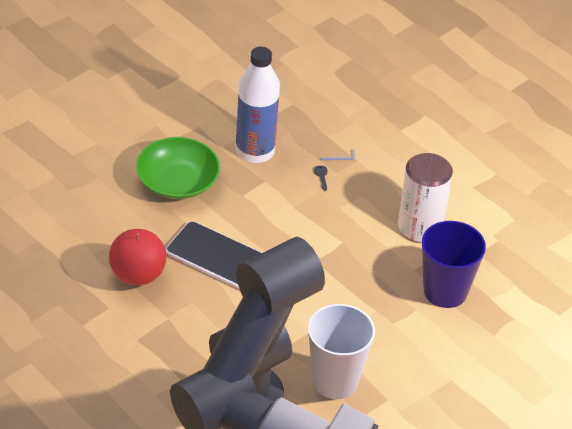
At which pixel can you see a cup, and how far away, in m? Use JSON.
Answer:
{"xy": [450, 262], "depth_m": 2.786}

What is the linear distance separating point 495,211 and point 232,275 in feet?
1.345

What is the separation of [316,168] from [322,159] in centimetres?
2.2

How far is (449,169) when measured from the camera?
2.779 m

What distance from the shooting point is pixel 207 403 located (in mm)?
2334

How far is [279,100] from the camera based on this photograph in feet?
9.964

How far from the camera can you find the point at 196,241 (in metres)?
2.813

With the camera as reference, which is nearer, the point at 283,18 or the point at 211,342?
the point at 211,342

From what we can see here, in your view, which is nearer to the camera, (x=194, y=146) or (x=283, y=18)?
(x=194, y=146)

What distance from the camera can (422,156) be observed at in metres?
2.794

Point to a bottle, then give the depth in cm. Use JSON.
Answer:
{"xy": [257, 109], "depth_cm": 286.1}

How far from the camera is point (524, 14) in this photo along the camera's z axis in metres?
3.211

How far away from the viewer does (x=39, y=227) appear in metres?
2.826

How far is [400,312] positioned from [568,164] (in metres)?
0.405

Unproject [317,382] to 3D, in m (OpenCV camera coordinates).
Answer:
(0.042, 0.222, 2.630)

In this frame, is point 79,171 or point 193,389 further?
point 79,171

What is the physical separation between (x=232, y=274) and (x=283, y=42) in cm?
50.8

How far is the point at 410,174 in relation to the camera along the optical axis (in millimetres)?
2771

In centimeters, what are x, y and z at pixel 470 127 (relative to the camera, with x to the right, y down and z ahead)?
(28.0, -13.2, 302.0)
